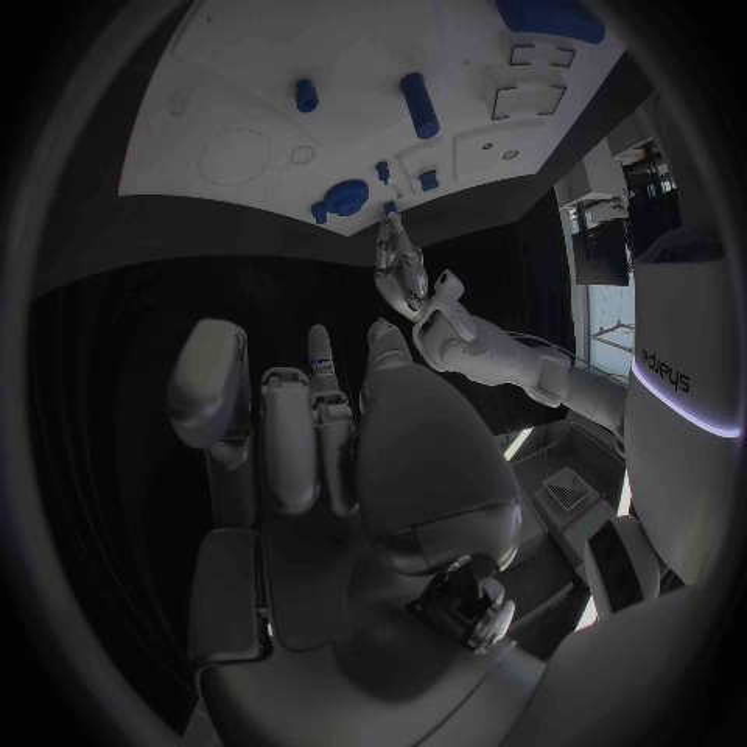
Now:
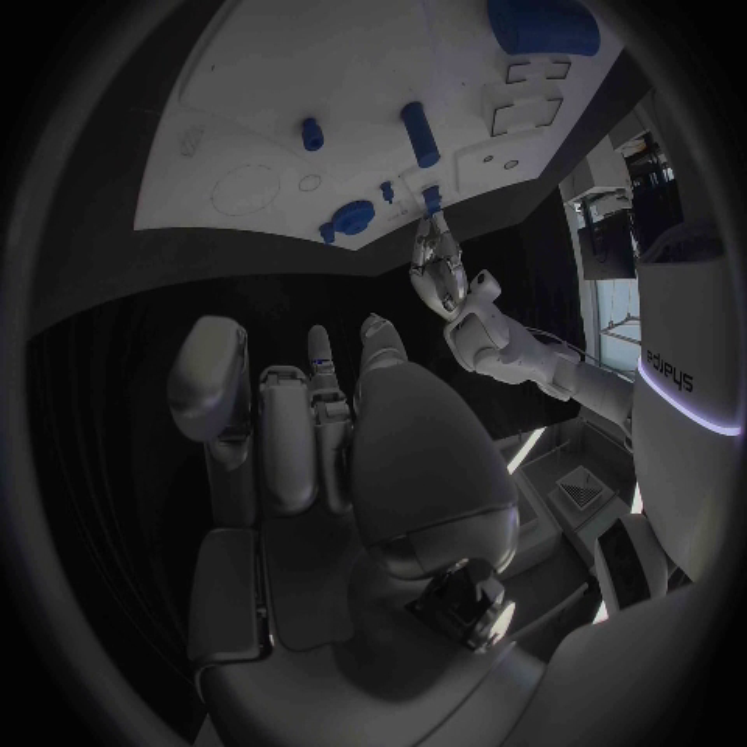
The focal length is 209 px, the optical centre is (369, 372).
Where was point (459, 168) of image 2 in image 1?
[458, 154]
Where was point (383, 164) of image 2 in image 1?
[380, 140]
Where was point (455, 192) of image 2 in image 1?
[452, 180]
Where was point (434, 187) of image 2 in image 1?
[432, 172]
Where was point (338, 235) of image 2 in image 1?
[330, 216]
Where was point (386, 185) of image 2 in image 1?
[382, 166]
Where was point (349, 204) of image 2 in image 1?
[342, 183]
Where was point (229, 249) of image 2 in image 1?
[216, 224]
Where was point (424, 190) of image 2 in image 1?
[420, 174]
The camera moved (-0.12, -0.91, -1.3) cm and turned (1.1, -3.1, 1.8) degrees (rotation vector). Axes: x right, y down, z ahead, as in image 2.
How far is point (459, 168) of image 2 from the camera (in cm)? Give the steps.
Match in image 1: (458, 154)
Lens distortion: too large to triangulate
Estimated depth ≈ 19.9 cm
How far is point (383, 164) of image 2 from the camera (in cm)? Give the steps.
Match in image 1: (380, 140)
Lens distortion: too large to triangulate
Estimated depth ≈ 17.8 cm
